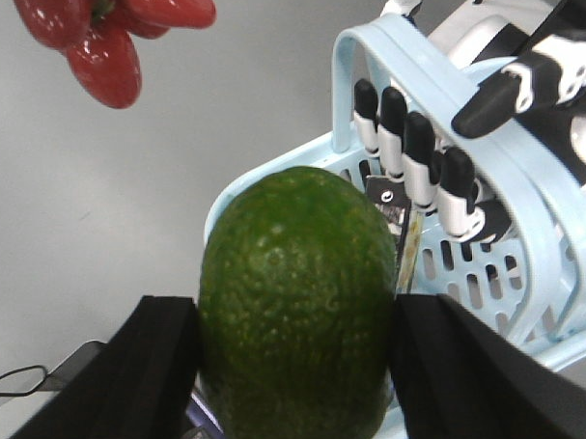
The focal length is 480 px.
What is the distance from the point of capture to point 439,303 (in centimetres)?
11.3

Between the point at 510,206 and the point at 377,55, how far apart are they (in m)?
0.127

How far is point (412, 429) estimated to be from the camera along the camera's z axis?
99 mm

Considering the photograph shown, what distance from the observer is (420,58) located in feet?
0.891

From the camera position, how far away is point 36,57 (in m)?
1.241

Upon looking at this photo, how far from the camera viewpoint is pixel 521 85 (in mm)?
173

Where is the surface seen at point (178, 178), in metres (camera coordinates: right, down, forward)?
(-0.276, -0.098, 1.150)

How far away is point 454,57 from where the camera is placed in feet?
2.696

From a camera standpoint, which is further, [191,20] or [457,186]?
[457,186]

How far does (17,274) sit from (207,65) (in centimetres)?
67.6

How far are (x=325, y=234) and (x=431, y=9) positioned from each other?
1.414 meters

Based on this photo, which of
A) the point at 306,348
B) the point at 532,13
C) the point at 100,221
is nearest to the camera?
the point at 306,348

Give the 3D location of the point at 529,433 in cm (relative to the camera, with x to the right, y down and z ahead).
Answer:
(3.5, 3.2, 7.2)

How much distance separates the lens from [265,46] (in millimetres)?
1275

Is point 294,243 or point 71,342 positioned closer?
point 294,243

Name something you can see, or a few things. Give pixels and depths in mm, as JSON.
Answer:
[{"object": "green fruit", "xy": [295, 295], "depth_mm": 101}]

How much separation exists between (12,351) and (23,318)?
0.069 meters

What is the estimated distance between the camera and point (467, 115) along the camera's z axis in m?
0.184
